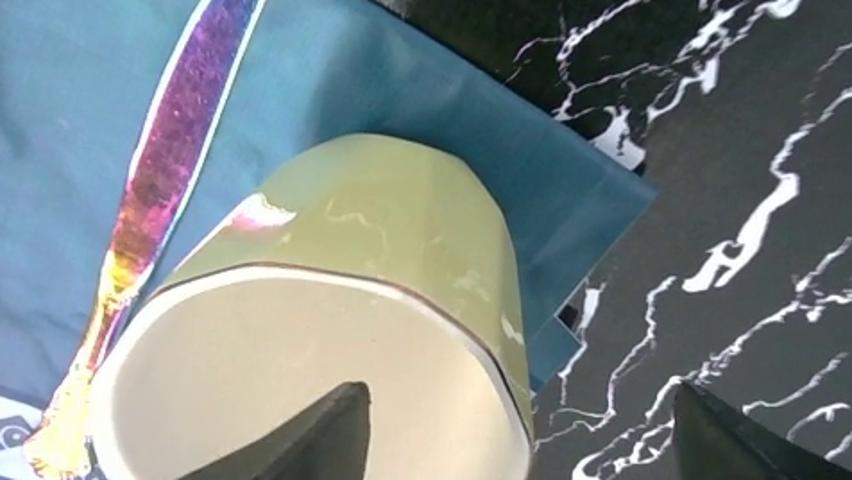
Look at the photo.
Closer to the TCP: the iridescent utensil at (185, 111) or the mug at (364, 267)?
The mug.
